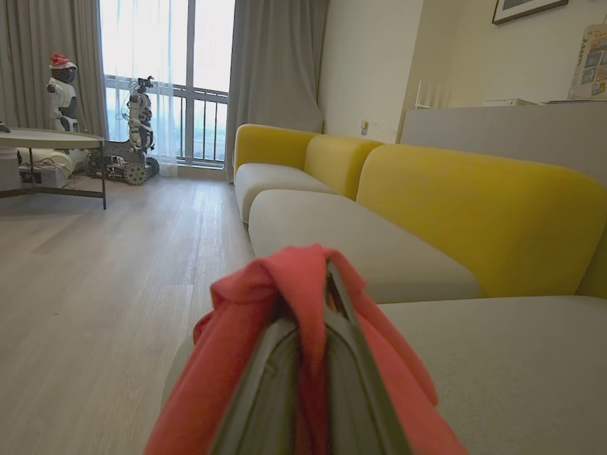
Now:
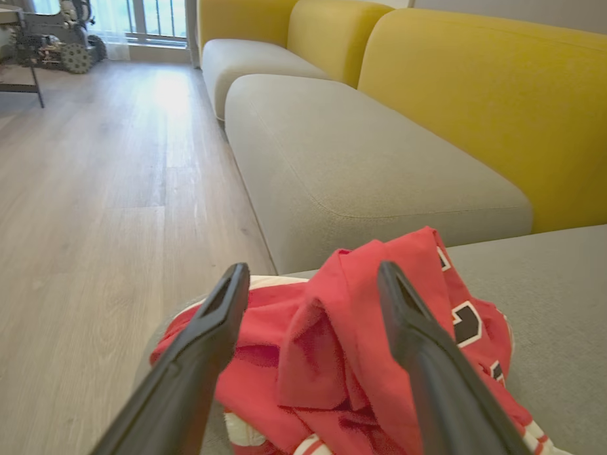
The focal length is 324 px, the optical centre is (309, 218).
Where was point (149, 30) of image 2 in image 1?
[195, 155]
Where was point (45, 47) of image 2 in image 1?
[112, 164]
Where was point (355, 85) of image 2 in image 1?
[354, 198]
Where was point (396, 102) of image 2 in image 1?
[384, 210]
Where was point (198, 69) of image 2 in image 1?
[231, 185]
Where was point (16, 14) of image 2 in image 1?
[99, 142]
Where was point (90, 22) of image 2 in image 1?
[150, 148]
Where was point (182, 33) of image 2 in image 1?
[221, 157]
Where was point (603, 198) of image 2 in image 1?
[534, 277]
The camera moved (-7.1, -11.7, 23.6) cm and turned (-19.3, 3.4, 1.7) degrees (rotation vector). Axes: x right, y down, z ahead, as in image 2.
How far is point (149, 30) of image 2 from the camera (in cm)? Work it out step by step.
Same point in image 1: (195, 155)
Lens distortion: small
Without the rotation = (195, 155) rotated by (19.3, -3.4, -1.7) degrees = (151, 30)
Parallax in x = 151 - 149 = 2 px, too small to triangulate
Depth by eye ≈ 304.5 cm
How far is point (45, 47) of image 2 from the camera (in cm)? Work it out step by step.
Same point in image 1: (112, 164)
Lens distortion: too large to triangulate
Depth by eye ≈ 235.3 cm
